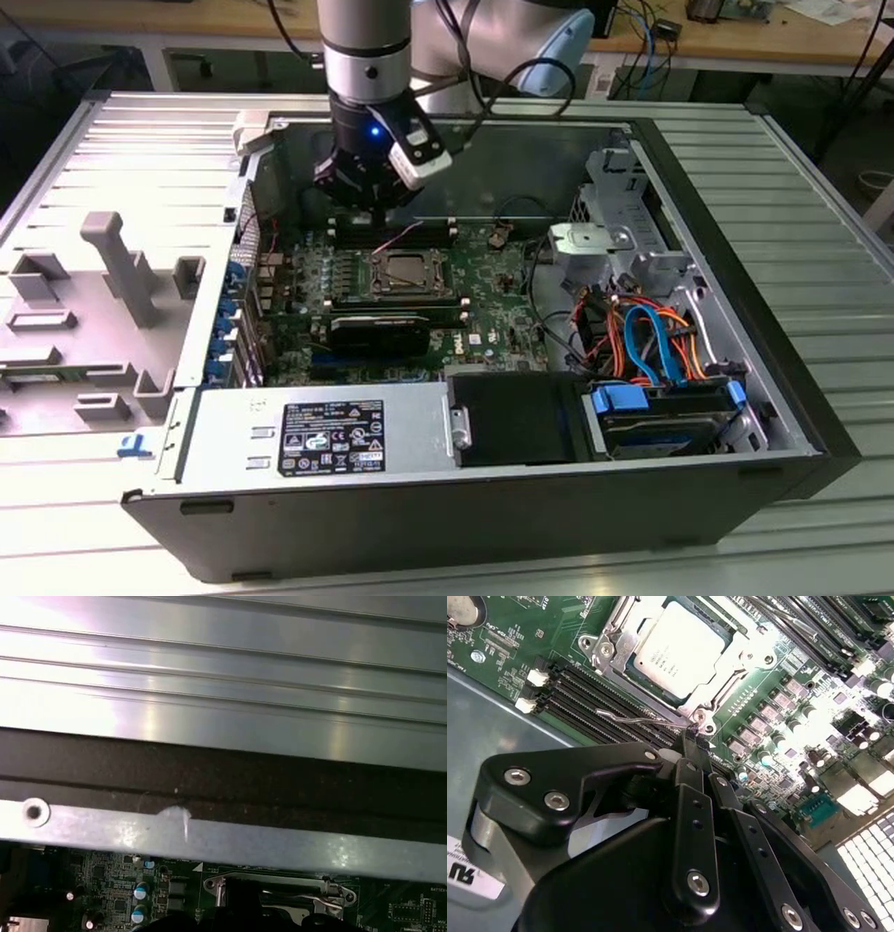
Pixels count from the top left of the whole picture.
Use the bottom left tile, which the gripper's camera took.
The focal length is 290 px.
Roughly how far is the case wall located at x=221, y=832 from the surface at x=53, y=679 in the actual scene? About 22.0 cm.
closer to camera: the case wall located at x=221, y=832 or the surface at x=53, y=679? The case wall located at x=221, y=832.
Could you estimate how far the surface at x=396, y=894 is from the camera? About 19.6 cm.
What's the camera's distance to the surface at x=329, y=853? About 4.8 cm.
